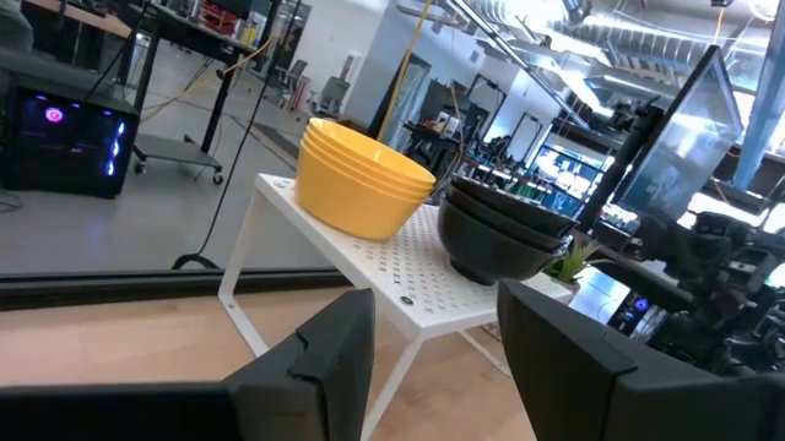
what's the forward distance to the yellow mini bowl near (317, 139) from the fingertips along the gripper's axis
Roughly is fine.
Around 21 centimeters.

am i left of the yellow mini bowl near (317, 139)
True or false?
False.

